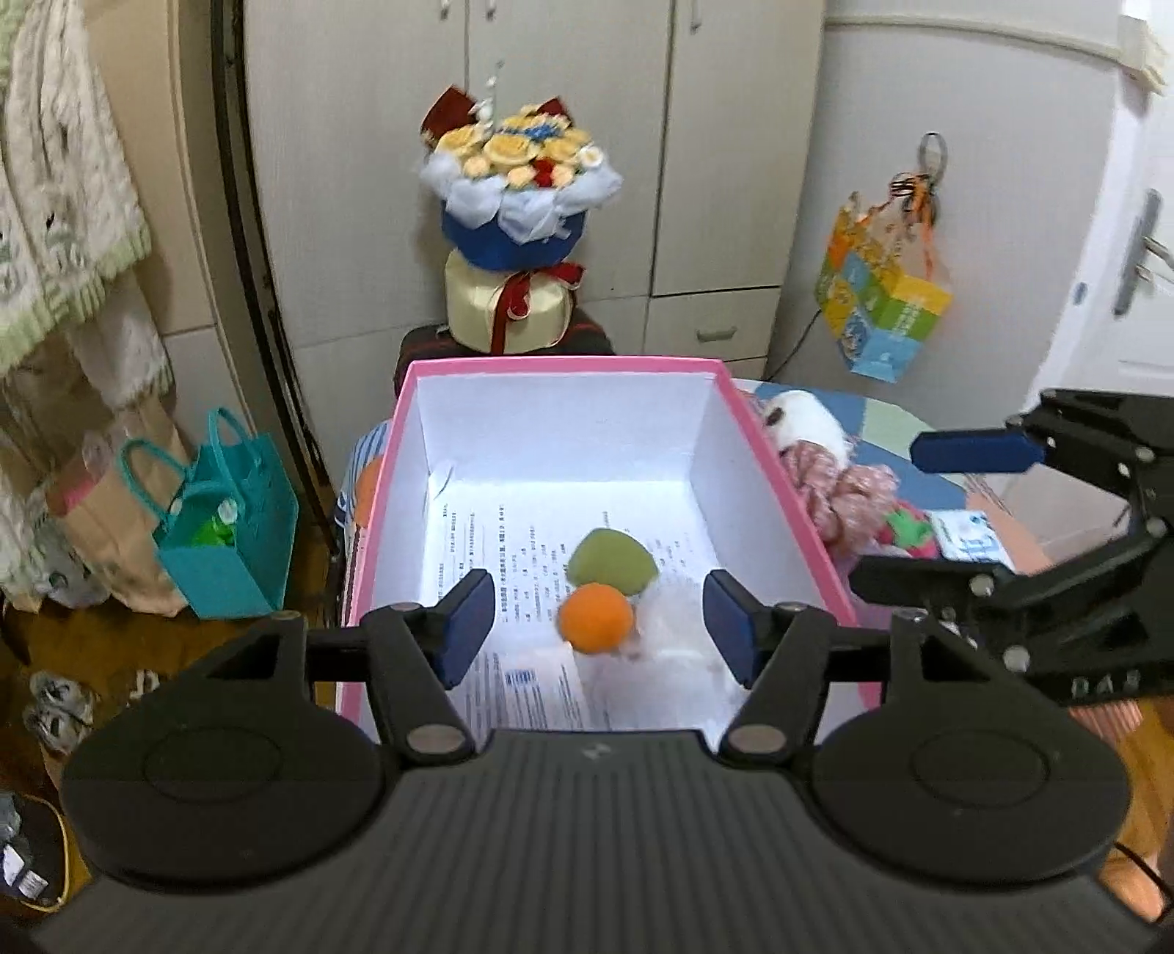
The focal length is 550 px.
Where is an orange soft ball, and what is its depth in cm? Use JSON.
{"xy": [595, 621], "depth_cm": 27.5}
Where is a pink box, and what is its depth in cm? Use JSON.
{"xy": [558, 365], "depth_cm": 33.9}
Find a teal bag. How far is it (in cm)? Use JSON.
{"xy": [228, 529], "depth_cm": 76.9}
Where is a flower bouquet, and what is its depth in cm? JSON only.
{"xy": [514, 221], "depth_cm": 60.4}
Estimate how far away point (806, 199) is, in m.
1.040
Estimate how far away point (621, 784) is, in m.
0.051
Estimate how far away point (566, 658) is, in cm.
27.4
